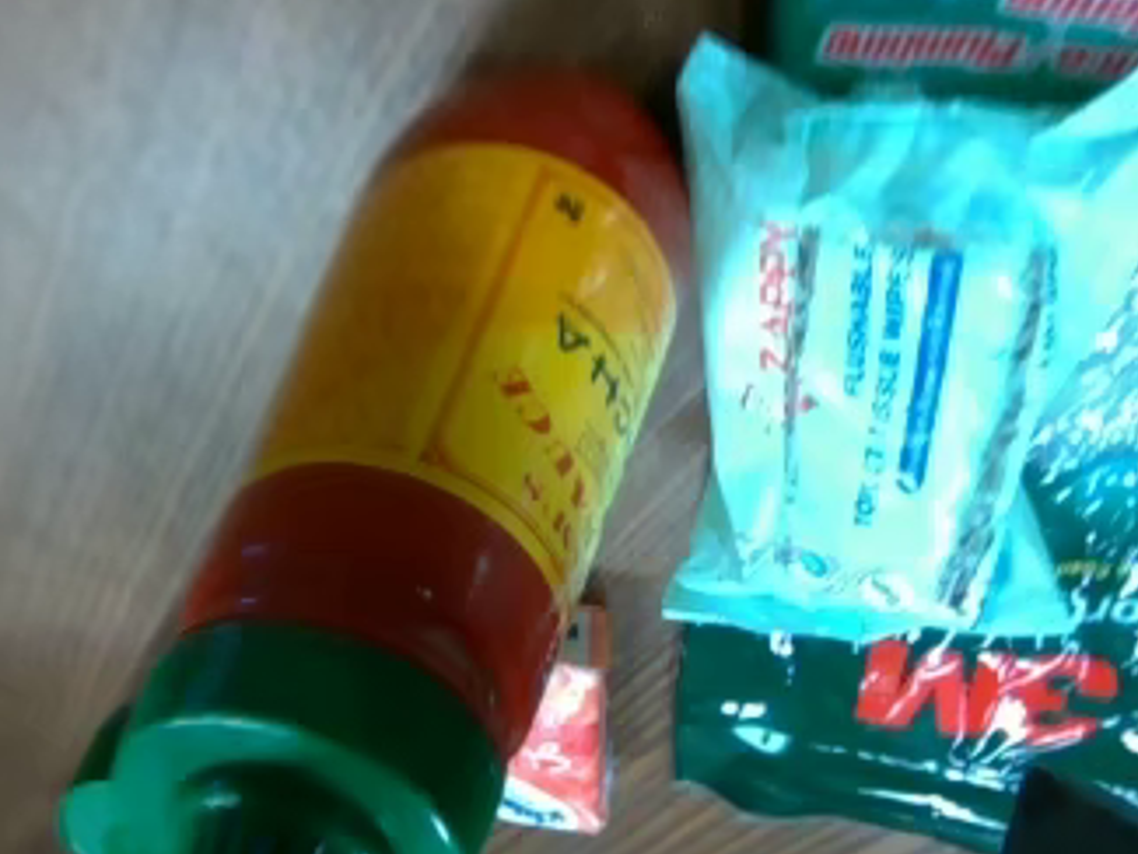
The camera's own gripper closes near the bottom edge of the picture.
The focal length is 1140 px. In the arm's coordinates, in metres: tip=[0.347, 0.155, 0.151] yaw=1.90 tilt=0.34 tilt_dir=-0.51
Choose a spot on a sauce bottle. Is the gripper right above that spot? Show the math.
Sauce bottle: at (292, 782)
Where the gripper would land: (615, 273)
Offset right in the image ≈ -0.018 m
Offset up in the image ≈ -0.013 m
Image right, in the arm's axes = (cos(yaw), sin(yaw)) = (cos(1.90), sin(1.90)) = (-0.323, 0.946)
Image up, in the arm's axes = (-sin(yaw), cos(yaw)) = (-0.946, -0.323)
Move = offset right × image right + offset up × image up = -0.018 × (-0.323, 0.946) + (-0.013) × (-0.946, -0.323) = (0.018, -0.013) m
New position = tip + move = (0.347, 0.155) + (0.018, -0.013) = (0.365, 0.142) m
Distance to move = √(0.018² + (-0.013)²) = 0.022 m
Lined up (within 0.02 m)? 0.022 ≥ 0.02, so no
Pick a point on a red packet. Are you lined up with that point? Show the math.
Red packet: at (561, 768)
Where the gripper would land: (615, 273)
Offset right in the image ≈ -0.007 m
Offset up in the image ≈ -0.188 m
Image right, in the arm's axes = (cos(yaw), sin(yaw)) = (cos(1.90), sin(1.90)) = (-0.323, 0.946)
Image up, in the arm's axes = (-sin(yaw), cos(yaw)) = (-0.946, -0.323)
Move = offset right × image right + offset up × image up = -0.007 × (-0.323, 0.946) + (-0.188) × (-0.946, -0.323) = (0.180, 0.054) m
New position = tip + move = (0.347, 0.155) + (0.180, 0.054) = (0.527, 0.209) m
Distance to move = √(0.180² + 0.054²) = 0.188 m
Lined up (within 0.02 m)? 0.188 ≥ 0.02, so no
